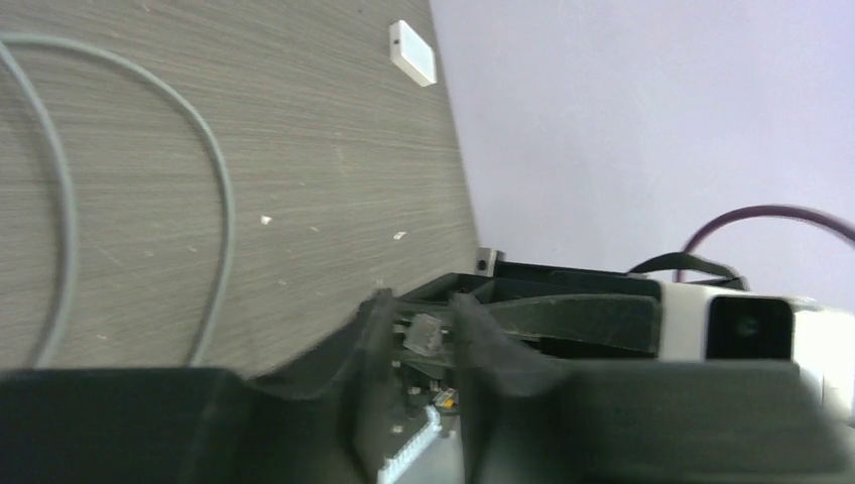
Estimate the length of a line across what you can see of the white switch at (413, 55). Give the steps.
True span ≈ 11.2 cm
Edge pixels: (389, 33), (435, 77)
Span in pixels = √((435 − 389)² + (77 − 33)²) = 64 px
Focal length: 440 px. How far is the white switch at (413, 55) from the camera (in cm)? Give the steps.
Depth = focal length × true span ÷ span in pixels = 440 × 11.2 ÷ 64 = 77.0 cm
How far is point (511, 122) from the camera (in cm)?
84.4
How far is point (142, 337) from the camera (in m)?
0.308
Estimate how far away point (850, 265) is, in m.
0.639
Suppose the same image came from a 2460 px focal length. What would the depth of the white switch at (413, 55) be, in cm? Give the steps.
Depth = focal length × true span ÷ span in pixels = 2460 × 11.2 ÷ 64 = 430.5 cm
